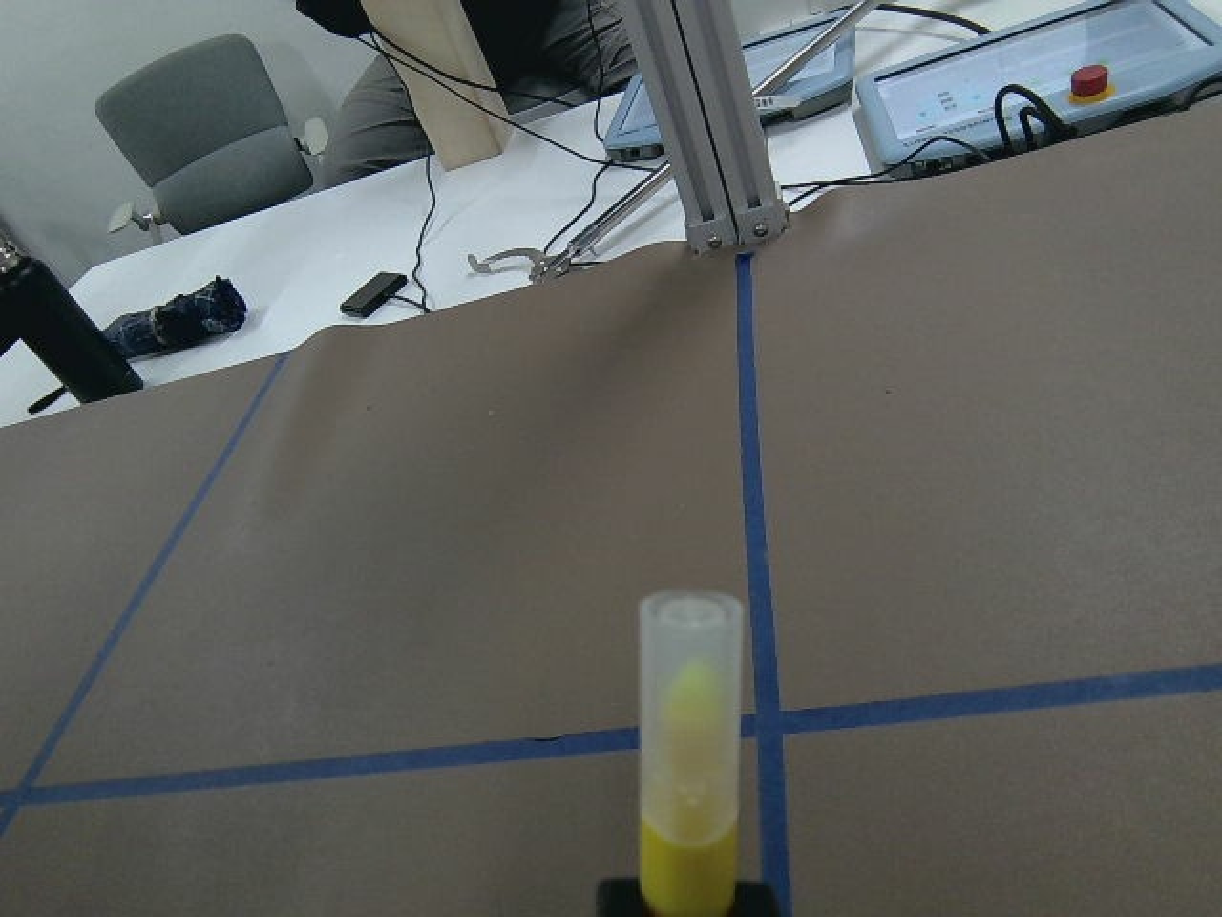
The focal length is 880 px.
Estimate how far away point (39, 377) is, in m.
1.205
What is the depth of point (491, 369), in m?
0.620
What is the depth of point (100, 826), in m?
0.432
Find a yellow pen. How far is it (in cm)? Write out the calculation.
Position in the image: (690, 629)
Endpoints: (642, 754), (737, 754)
Size in the image = 737 − 642 = 95 px
Real size ≈ 1.5 cm
Depth = focal length × real size / size in the image = 880 × 1.5 / 95 = 13.9 cm
